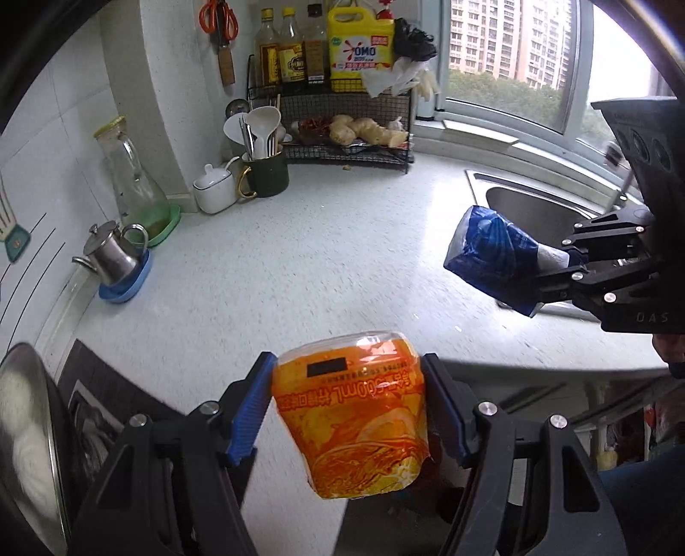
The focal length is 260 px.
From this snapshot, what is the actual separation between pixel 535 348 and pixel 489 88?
691 millimetres

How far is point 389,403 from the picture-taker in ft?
0.258

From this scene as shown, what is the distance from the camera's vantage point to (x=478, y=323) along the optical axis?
0.294 metres

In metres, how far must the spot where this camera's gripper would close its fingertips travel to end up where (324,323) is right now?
0.173

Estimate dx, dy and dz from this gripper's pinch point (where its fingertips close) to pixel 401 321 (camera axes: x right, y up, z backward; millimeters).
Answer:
(64, -5, -170)

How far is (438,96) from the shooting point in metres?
0.527

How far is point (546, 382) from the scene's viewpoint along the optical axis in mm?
265

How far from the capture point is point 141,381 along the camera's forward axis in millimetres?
242

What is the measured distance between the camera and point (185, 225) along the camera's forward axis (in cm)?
43.8

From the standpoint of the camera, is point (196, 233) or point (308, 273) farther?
point (196, 233)

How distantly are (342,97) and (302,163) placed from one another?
0.637 feet

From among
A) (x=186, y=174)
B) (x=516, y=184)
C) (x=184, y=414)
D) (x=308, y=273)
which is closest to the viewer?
(x=184, y=414)

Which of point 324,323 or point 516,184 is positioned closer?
point 324,323

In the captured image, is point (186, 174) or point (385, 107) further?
point (385, 107)

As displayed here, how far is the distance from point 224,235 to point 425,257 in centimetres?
32.7

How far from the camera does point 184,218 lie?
17.82 inches

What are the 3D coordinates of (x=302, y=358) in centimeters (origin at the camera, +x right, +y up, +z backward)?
(-1.5, -2.5, -8.9)

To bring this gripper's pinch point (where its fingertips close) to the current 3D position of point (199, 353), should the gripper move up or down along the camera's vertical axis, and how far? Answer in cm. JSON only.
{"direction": "down", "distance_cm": 4.4}

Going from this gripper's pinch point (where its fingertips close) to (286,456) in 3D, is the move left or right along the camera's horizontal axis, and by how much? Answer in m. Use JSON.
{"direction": "left", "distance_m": 0.056}

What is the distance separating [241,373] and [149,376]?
0.439ft

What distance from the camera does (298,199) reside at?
1.516ft

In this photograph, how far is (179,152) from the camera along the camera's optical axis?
14.74 inches

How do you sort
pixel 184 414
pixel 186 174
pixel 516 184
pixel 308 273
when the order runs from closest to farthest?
pixel 184 414, pixel 308 273, pixel 186 174, pixel 516 184

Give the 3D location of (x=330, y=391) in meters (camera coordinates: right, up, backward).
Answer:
(-0.005, -0.033, -0.078)

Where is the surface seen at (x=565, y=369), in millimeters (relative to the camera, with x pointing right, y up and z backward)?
(286, -107, -244)

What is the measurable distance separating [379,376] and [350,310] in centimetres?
22.9

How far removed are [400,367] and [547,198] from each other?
0.690m
